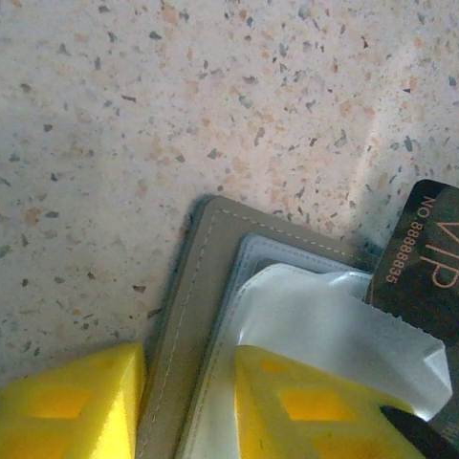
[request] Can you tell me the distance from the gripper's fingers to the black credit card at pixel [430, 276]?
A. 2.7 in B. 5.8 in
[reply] A
